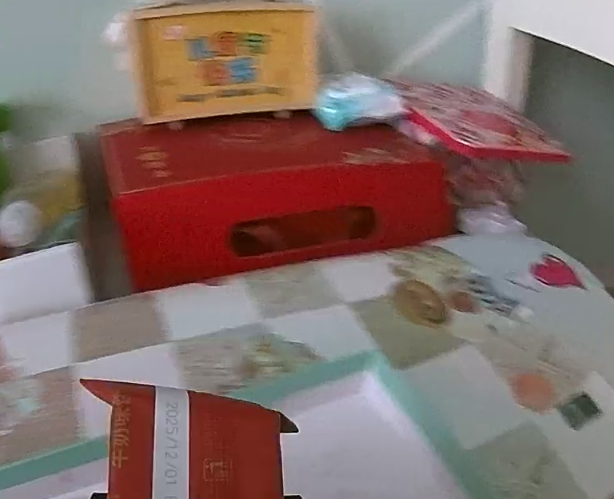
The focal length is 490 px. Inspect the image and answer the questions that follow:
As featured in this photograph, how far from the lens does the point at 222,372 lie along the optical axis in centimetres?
27.9

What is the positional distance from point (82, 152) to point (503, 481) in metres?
0.580

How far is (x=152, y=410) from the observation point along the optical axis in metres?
0.105

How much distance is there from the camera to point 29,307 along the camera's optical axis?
1.078 feet

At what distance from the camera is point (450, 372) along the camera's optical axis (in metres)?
0.292

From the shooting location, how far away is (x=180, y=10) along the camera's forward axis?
46.7 cm

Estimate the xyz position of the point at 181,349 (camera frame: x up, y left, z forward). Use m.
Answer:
(-0.061, 0.077, 0.292)

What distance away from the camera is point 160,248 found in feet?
1.331

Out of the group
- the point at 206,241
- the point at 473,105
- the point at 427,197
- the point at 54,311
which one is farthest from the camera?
the point at 473,105

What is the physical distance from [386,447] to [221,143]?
357 mm

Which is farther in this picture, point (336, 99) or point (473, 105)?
point (473, 105)

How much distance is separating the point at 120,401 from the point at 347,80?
55.0 centimetres

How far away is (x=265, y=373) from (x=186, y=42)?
1.242 ft

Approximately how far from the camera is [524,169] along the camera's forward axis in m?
0.632

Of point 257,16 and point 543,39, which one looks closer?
point 257,16

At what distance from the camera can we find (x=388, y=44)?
0.691 meters

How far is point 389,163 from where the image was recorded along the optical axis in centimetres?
48.3

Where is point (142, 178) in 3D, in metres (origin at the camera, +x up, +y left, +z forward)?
(0.067, 0.141, 0.418)

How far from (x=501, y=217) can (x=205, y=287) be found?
0.402 meters

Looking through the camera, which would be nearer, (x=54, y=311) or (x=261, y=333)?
(x=261, y=333)

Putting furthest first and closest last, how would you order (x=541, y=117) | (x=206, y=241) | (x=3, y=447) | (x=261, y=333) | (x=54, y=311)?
(x=541, y=117)
(x=206, y=241)
(x=54, y=311)
(x=261, y=333)
(x=3, y=447)

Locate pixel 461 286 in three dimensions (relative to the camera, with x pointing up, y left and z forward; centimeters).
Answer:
(-2.3, -11.9, 36.6)

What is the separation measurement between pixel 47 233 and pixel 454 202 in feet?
1.523
